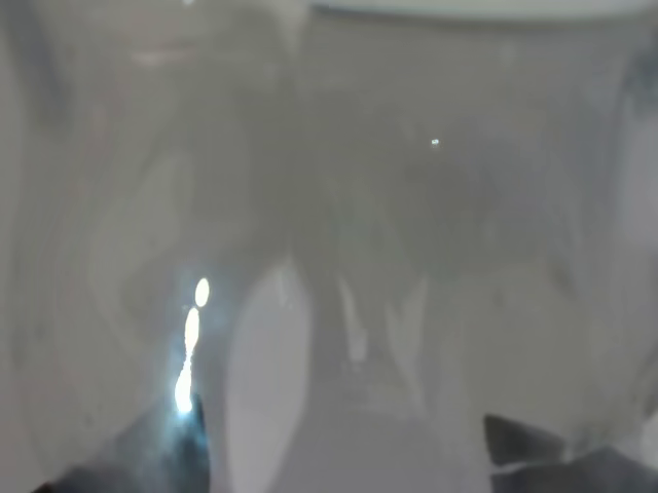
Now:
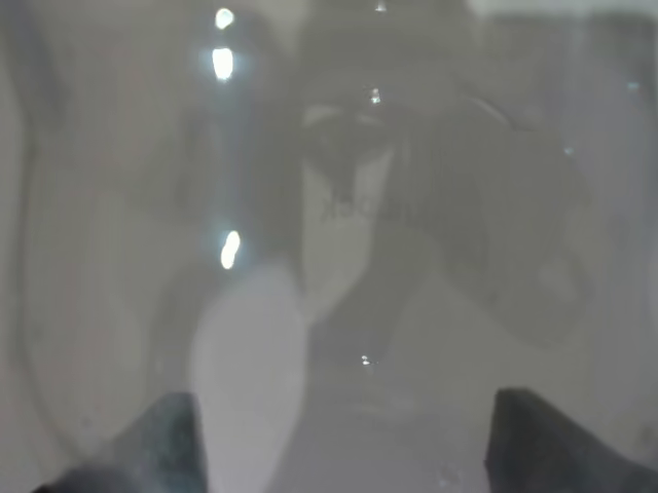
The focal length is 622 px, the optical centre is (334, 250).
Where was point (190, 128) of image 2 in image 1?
out of view
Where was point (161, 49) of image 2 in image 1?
out of view
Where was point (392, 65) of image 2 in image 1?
out of view
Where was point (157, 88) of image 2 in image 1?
out of view
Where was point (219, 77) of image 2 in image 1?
out of view
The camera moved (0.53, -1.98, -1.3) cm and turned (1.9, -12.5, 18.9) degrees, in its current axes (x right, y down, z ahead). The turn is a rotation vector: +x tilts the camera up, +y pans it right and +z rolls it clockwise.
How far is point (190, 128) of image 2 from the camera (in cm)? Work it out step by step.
Same point in image 1: out of view, so can't triangulate
Depth by eye ≈ 23.9 cm
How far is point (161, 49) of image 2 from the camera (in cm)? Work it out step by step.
Same point in image 1: out of view, so can't triangulate
Depth by eye ≈ 23.7 cm
